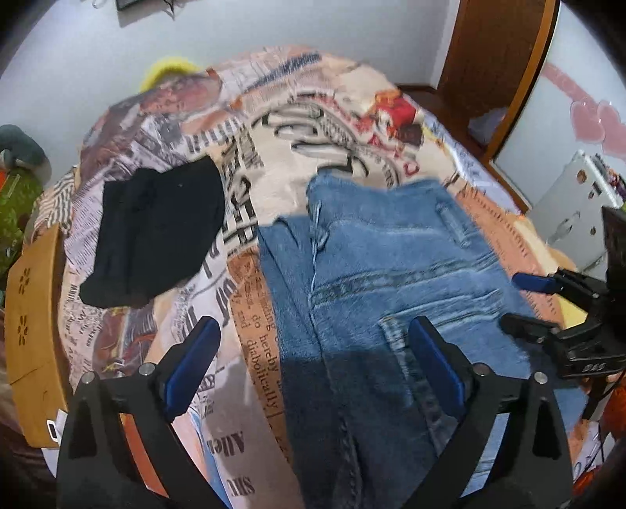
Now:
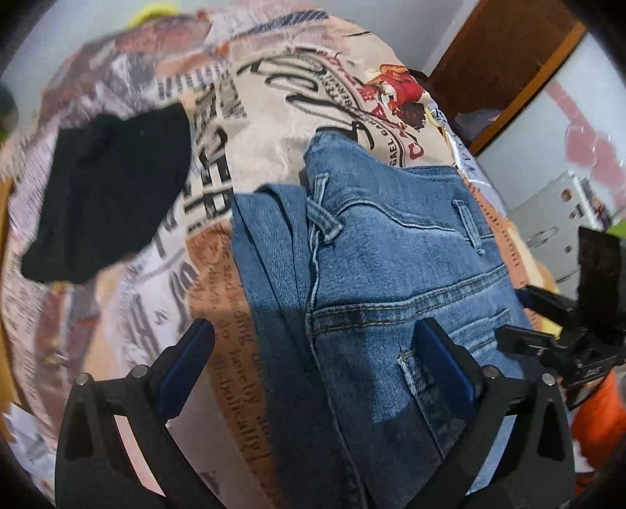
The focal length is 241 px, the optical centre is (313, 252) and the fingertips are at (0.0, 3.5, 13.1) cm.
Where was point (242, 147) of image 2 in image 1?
[261, 190]
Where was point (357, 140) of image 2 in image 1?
[352, 172]
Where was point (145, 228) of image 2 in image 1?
[194, 260]
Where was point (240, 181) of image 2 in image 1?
[262, 216]
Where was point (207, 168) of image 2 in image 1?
[238, 209]
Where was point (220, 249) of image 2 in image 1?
[252, 266]
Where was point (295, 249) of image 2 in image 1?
[300, 257]
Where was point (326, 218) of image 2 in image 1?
[319, 232]
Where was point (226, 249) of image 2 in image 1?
[256, 266]
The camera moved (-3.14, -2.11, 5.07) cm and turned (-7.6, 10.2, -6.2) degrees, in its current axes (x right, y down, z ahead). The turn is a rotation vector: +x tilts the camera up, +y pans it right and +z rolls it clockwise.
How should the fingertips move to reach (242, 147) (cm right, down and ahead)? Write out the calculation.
In image 1: (261, 190)
Lens distortion: too large to triangulate
Depth ≈ 17.1 cm
Right of the camera ≈ -5.6 cm
Down from the camera ≈ -8.3 cm
Offset = (right, down, depth) − fingertips = (-5.6, -8.3, 17.1) − (0.0, 3.5, 13.1) = (-5.6, -11.8, 4.0) cm
Between the fingers? no
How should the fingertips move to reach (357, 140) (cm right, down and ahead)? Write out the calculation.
In image 1: (352, 172)
Lens distortion: small
Without the rotation = (352, 172) rotated by (7.6, -10.2, 6.2) degrees = (320, 139)
Disparity in x = 320 − 357 = -37 px
Pixels from centre = 320 − 313 = 7 px
Depth = (focal length × move right − pixels from centre × move ahead) / disparity = (241 × (-3.14) − 7 × 5.07) / (-37) = (-756.74 − 35.49) / (-37) = -792.23 / (-37) = 21.4 cm
Right of the camera ≈ 4.2 cm
Down from the camera ≈ -10.9 cm
Offset = (right, down, depth) − fingertips = (4.2, -10.9, 21.4) − (0.0, 3.5, 13.1) = (4.2, -14.4, 8.3) cm
Between the fingers? no
